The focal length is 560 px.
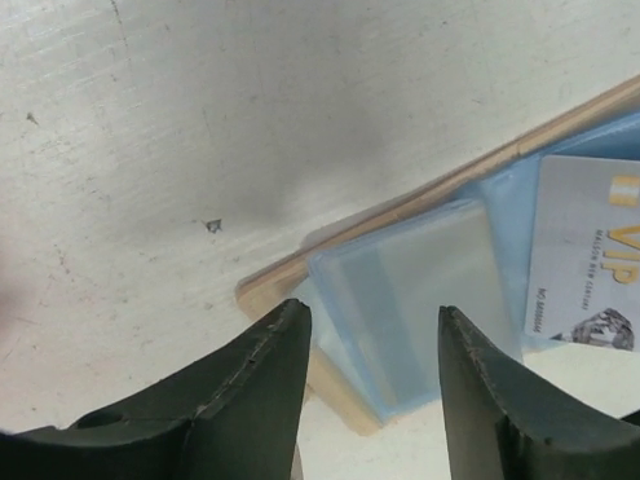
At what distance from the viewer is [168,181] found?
0.156 meters

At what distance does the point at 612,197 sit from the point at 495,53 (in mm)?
60

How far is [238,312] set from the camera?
19.0 cm

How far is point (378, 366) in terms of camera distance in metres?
0.208

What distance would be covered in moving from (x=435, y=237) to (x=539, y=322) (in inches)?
2.61

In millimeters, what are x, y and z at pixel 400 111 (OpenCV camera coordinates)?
(23, -36, 156)

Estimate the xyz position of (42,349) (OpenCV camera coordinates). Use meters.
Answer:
(-0.085, 0.034, 0.183)

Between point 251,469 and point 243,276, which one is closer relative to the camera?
point 251,469

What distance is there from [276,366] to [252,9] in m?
0.082

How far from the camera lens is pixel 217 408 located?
81 millimetres

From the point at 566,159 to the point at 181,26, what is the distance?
0.115 metres

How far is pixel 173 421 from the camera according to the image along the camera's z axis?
0.245 ft

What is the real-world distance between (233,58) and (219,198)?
1.58 inches

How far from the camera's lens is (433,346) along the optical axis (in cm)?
20.7

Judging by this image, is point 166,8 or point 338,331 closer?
point 166,8

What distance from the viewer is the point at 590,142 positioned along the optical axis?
16.7 cm

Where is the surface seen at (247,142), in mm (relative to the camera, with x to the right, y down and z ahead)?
(-19, -26, 154)

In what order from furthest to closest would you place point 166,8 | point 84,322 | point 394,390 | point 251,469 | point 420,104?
point 394,390 > point 84,322 > point 420,104 > point 166,8 > point 251,469

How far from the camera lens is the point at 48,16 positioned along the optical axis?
12.8 centimetres

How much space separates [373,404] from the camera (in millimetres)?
225

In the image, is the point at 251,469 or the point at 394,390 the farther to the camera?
the point at 394,390

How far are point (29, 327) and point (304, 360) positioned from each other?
87mm

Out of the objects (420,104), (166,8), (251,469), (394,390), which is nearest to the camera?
(251,469)
